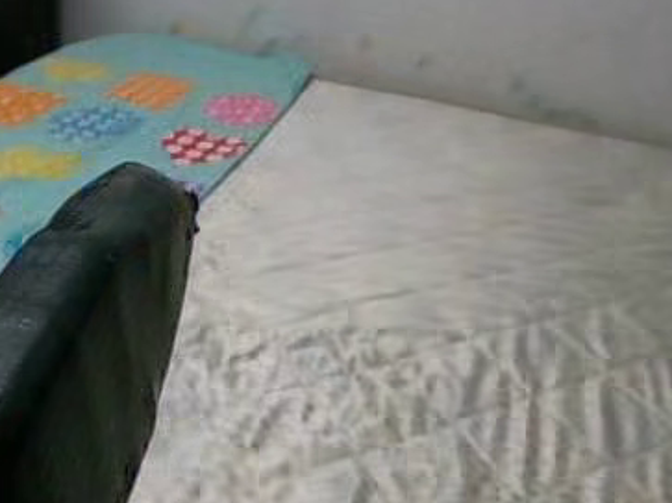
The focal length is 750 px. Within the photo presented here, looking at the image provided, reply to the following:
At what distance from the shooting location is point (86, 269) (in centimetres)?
7.2

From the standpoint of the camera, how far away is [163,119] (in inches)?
45.76

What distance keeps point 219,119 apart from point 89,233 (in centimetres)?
114.1

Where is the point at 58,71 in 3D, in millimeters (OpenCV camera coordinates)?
(-466, -305, 1279)

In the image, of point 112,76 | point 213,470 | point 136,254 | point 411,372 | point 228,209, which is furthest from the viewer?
point 112,76

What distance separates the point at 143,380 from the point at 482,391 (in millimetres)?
656

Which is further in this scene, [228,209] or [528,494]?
[228,209]

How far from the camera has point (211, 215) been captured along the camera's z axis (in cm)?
94.7

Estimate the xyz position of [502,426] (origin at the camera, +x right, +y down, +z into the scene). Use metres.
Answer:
(0.147, 0.152, 0.675)

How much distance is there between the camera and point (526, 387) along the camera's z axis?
28.42 inches

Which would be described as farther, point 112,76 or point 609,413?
point 112,76

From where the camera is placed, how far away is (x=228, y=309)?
30.86 inches

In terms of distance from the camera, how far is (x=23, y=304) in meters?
0.068

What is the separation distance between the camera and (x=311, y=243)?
35.93 inches

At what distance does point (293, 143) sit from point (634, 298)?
1.788ft

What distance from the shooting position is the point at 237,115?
1.210 m

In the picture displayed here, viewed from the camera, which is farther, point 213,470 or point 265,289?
point 265,289

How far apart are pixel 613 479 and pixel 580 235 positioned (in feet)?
1.392

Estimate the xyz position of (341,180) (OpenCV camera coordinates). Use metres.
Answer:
(0.009, -0.101, 1.064)

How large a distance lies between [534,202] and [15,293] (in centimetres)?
104.9

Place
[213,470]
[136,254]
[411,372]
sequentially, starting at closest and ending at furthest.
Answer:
[136,254] → [213,470] → [411,372]

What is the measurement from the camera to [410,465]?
629 millimetres

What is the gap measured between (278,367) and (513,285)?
0.308 m
